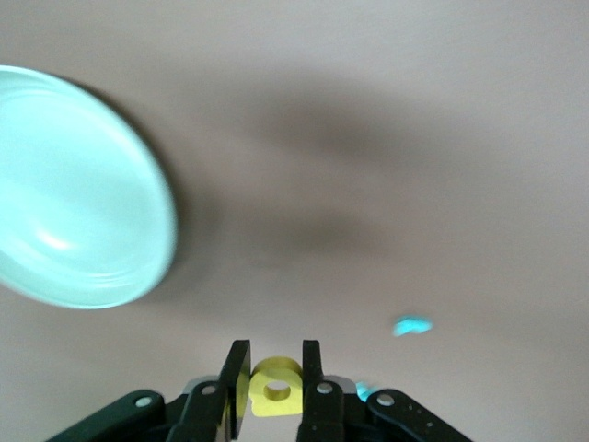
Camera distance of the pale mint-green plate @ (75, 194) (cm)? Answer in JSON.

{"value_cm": 29.1}

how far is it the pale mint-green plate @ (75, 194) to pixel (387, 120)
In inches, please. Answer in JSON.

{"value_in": 10.0}

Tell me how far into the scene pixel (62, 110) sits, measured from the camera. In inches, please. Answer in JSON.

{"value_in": 10.2}

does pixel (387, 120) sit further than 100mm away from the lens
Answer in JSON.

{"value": true}

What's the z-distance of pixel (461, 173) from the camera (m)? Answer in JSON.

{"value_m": 0.256}

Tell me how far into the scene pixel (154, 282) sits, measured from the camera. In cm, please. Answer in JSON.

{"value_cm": 29.4}

